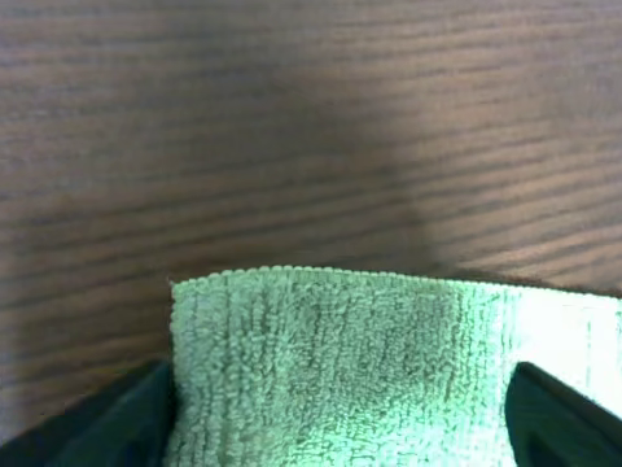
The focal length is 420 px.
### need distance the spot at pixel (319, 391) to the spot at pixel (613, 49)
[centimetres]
16.5 cm.

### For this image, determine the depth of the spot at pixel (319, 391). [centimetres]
10.9 cm.

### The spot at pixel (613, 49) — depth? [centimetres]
15.3 cm.

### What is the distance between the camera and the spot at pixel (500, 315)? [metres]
0.125 m.

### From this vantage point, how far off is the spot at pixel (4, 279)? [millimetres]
98 mm.

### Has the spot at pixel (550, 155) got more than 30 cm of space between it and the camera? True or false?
False.

